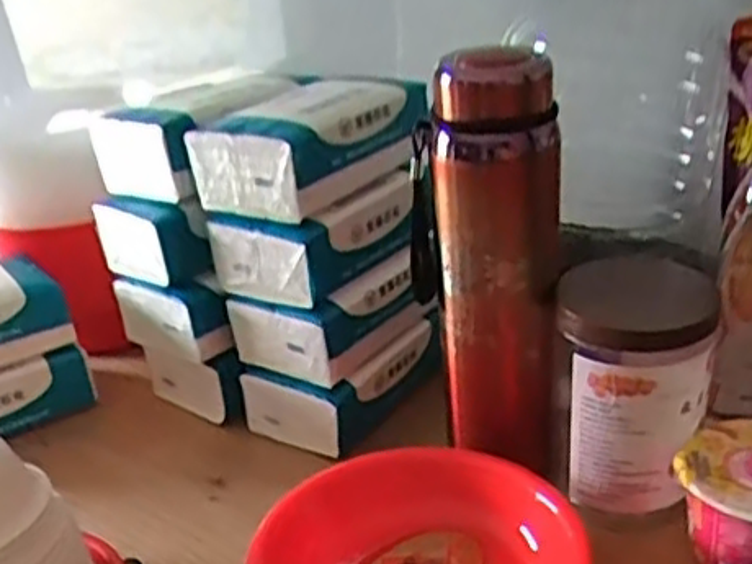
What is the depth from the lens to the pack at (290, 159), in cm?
63.3
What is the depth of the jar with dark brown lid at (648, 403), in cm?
58.4
